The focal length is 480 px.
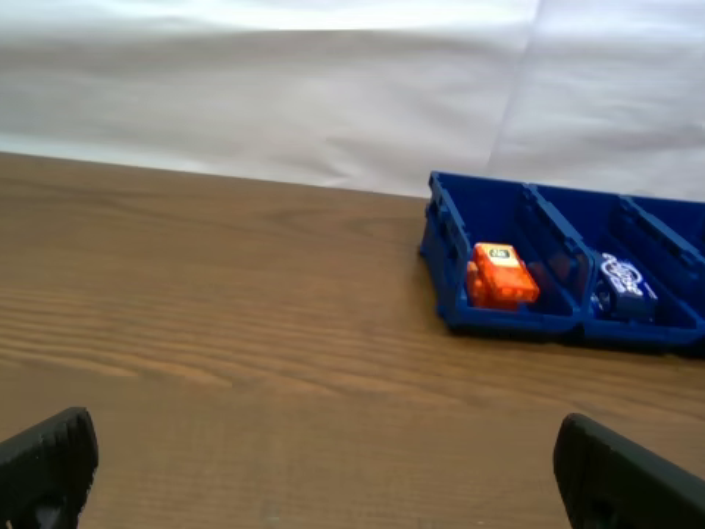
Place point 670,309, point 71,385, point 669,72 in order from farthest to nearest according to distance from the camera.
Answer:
point 669,72
point 670,309
point 71,385

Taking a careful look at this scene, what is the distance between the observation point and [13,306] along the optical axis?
0.34 m

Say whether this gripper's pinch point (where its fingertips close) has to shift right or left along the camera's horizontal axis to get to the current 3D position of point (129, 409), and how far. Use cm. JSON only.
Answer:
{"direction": "left", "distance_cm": 12.9}

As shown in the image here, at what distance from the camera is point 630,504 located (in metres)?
0.07

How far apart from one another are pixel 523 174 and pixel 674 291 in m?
0.26

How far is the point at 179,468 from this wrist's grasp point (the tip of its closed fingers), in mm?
197

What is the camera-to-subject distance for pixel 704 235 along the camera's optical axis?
0.50m

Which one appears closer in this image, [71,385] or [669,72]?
[71,385]

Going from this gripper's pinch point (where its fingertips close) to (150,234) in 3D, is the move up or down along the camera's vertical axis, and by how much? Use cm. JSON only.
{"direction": "up", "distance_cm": 6.6}

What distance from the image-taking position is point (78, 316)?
342 millimetres

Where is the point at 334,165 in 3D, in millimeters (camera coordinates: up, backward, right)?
(126, -607, -24)

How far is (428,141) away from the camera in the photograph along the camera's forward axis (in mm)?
597

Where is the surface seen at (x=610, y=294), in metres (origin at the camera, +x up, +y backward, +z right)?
(-0.025, -0.402, 0.209)

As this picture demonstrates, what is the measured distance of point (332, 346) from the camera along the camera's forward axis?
361 millimetres

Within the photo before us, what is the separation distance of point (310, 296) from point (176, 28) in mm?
351

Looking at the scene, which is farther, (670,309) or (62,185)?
(62,185)

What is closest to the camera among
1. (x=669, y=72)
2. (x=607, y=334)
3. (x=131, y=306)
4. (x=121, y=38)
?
(x=131, y=306)

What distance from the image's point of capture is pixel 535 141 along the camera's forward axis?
604mm

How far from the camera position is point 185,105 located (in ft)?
1.84

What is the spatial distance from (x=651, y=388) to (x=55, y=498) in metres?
0.41

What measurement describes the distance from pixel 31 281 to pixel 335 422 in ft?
0.90

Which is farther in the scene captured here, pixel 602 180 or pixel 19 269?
pixel 602 180

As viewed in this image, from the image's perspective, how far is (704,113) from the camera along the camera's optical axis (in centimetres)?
60.4

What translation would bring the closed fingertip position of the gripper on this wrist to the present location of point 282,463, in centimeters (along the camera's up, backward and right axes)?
(-7.8, -17.3, -3.3)

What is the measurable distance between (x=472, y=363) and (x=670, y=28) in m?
0.46

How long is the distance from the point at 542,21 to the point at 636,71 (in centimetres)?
13.1

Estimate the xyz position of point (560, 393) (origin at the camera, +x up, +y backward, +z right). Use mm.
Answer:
(-94, -357, 150)
